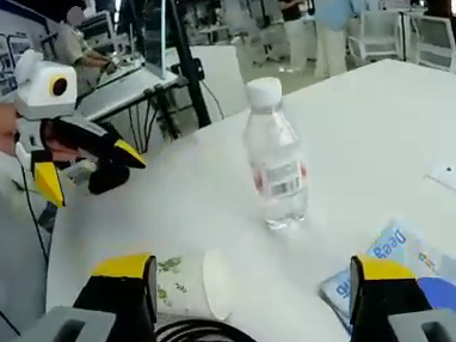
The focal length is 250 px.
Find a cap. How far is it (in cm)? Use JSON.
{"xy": [264, 92], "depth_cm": 21.3}
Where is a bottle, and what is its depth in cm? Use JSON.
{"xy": [272, 141], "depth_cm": 22.6}
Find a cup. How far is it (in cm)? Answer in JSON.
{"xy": [195, 287], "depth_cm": 17.9}
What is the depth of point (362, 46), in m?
2.352
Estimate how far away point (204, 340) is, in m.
0.178
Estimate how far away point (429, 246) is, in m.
0.193
